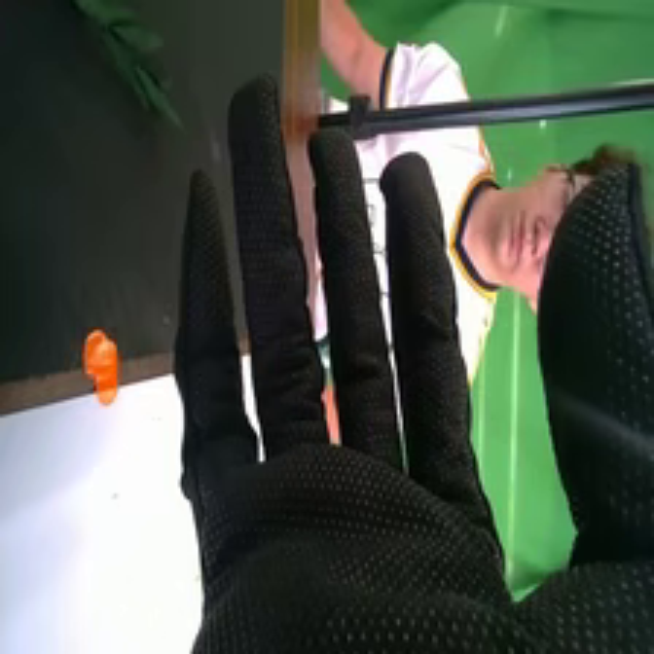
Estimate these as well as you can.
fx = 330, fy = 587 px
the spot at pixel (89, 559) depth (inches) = 5.7
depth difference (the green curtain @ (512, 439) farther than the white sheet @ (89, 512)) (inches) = 39.1
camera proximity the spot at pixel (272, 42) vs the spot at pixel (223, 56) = spot at pixel (223, 56)
